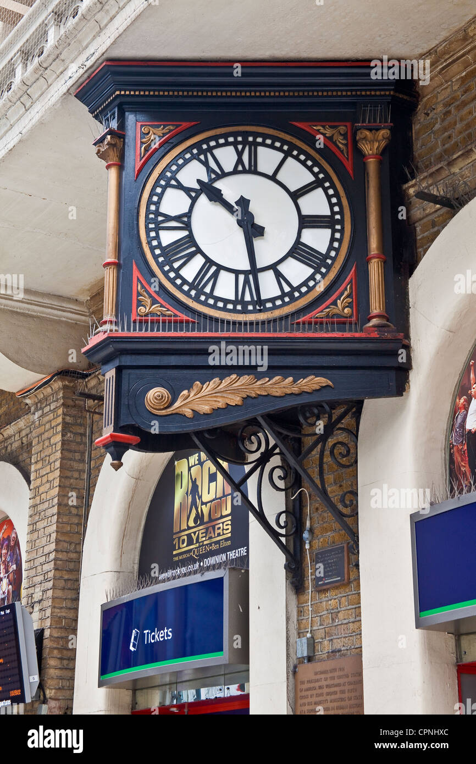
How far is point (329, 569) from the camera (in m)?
5.04
